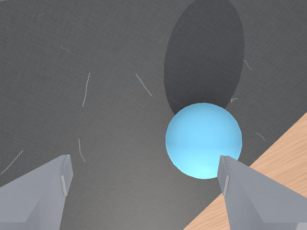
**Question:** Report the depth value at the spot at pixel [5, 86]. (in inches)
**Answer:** 9.0in

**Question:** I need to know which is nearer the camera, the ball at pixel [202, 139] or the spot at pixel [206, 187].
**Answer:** the ball at pixel [202, 139]

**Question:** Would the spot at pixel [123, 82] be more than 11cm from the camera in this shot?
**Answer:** yes

